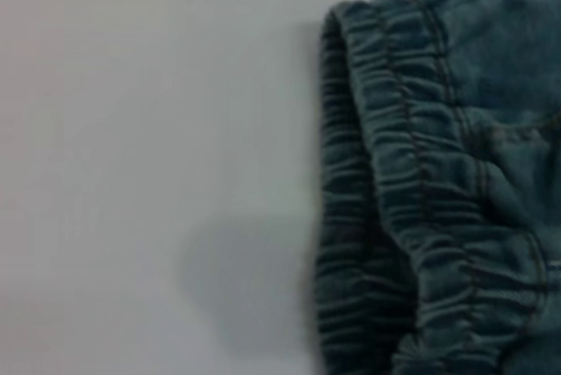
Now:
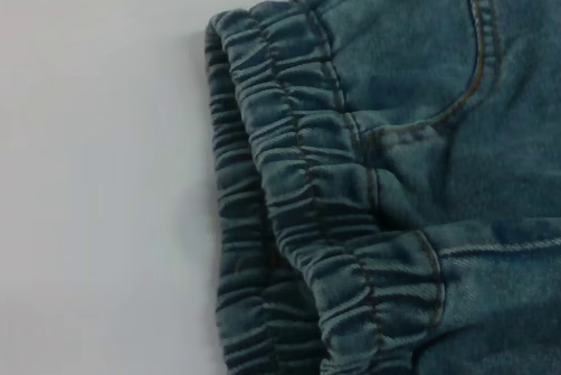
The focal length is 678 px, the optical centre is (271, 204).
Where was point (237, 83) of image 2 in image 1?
[353, 68]
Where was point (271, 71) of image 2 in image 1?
[386, 60]
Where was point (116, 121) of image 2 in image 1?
[231, 94]
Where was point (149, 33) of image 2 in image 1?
[267, 17]
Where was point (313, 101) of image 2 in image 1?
[425, 92]
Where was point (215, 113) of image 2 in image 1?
[326, 95]
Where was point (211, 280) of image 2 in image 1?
[310, 248]
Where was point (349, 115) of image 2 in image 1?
[459, 110]
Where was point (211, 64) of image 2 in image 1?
[327, 50]
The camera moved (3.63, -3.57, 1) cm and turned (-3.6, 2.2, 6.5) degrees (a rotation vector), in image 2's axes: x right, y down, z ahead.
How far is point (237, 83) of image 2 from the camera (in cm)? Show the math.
Match in image 1: (353, 68)
Lens distortion: small
Without the rotation = (353, 68) rotated by (3.6, -2.2, -6.5) degrees = (309, 17)
Parallax in x = 309 − 237 = 72 px
Pixels from centre = 309 − 271 = 38 px
Depth = (focal length × move right − pixels from centre × move ahead) / parallax = (678 × 3.63 − 38 × 1) / 72 = (2461.14 − 38) / 72 = 2423.14 / 72 = 33.7 cm
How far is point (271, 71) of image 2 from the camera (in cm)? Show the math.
Match in image 1: (386, 60)
Lens distortion: small
Without the rotation = (386, 60) rotated by (3.6, -2.2, -6.5) degrees = (341, 5)
Parallax in x = 341 − 271 = 70 px
Pixels from centre = 341 − 271 = 70 px
Depth = (focal length × move right − pixels from centre × move ahead) / parallax = (678 × 3.63 − 70 × 1) / 70 = (2461.14 − 70) / 70 = 2391.14 / 70 = 34.2 cm
